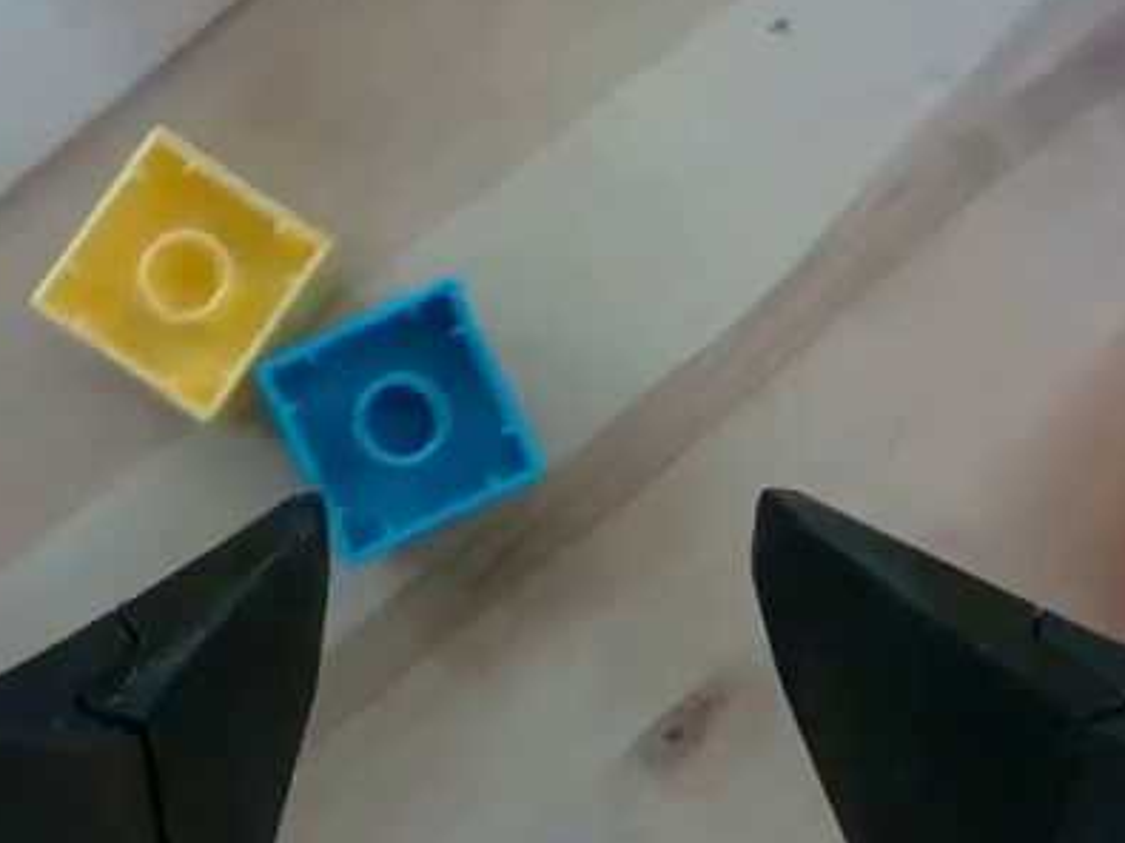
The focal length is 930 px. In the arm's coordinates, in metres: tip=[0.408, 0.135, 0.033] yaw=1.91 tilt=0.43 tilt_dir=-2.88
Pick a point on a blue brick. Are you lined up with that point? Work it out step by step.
Blue brick: pixel (394, 420)
Spot straight below the gripper: (515, 503)
Gap right in the image ≈ -0.019 m
Gap up in the image ≈ 0.014 m
Image right, in the arm's axes = (cos(yaw), sin(yaw)) = (cos(1.91), sin(1.91)) = (-0.333, 0.943)
Image up, in the arm's axes = (-sin(yaw), cos(yaw)) = (-0.943, -0.333)
Move = gap right × image right + gap up × image up = -0.019 × (-0.333, 0.943) + 0.014 × (-0.943, -0.333) = (-0.007, -0.023) m
Target = tip + move = (0.408, 0.135) + (-0.007, -0.023) = (0.401, 0.112) m
Distance to move = √((-0.007)² + (-0.023)²) = 0.024 m
Lined up (within 0.02 m)? 0.024 ≥ 0.02, so no
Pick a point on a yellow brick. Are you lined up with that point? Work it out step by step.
Yellow brick: pixel (178, 271)
Spot straight below the gripper: (515, 503)
Gap right in the image ≈ -0.051 m
Gap up in the image ≈ 0.035 m
Image right, in the arm's axes = (cos(yaw), sin(yaw)) = (cos(1.91), sin(1.91)) = (-0.333, 0.943)
Image up, in the arm's axes = (-sin(yaw), cos(yaw)) = (-0.943, -0.333)
Move = gap right × image right + gap up × image up = -0.051 × (-0.333, 0.943) + 0.035 × (-0.943, -0.333) = (-0.016, -0.060) m
Target = tip + move = (0.408, 0.135) + (-0.016, -0.060) = (0.392, 0.075) m
Distance to move = √((-0.016)² + (-0.060)²) = 0.062 m
Lined up (within 0.02 m)? 0.062 ≥ 0.02, so no
